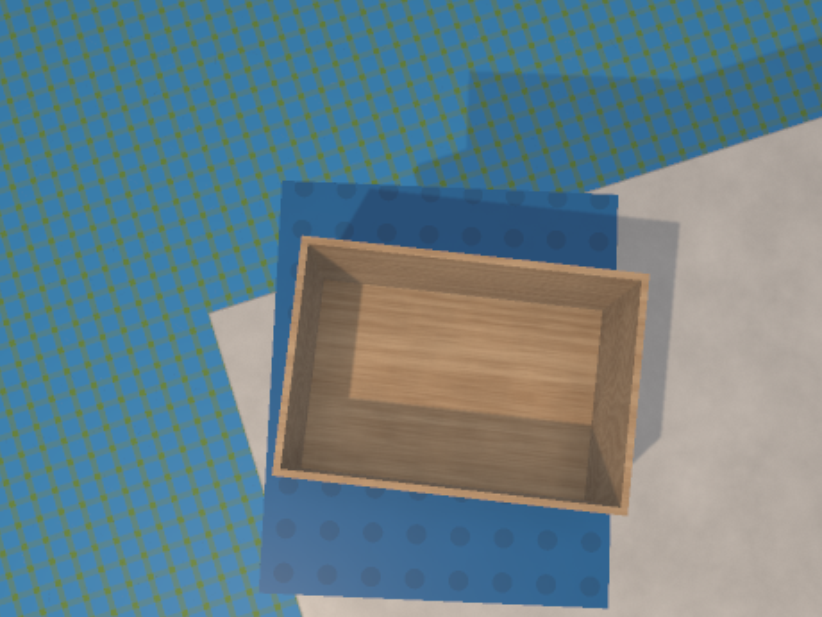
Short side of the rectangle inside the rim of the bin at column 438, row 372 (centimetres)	19.0 centimeters
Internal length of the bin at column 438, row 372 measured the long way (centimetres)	28.1 centimeters
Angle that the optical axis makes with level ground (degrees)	80°
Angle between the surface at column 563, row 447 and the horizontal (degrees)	0°
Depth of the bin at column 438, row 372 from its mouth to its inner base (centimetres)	15.1 centimeters
